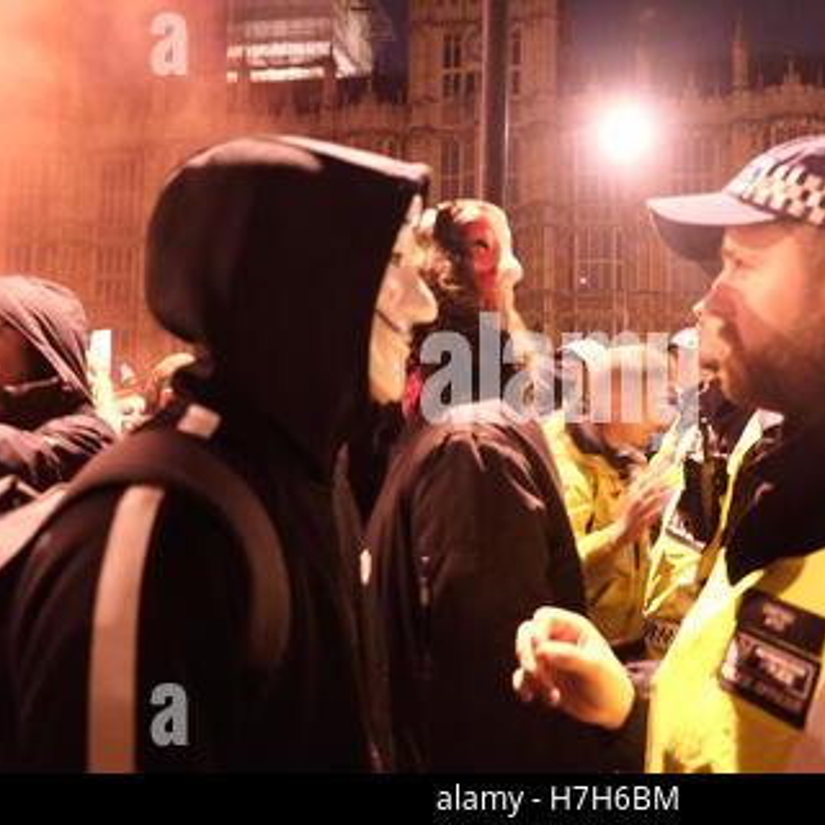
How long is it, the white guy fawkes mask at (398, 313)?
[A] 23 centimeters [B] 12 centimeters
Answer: [A] 23 centimeters
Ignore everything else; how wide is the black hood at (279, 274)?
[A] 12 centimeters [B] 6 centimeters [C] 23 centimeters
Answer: [C] 23 centimeters
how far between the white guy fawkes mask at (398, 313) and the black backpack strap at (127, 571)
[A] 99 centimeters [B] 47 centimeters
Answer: [B] 47 centimeters
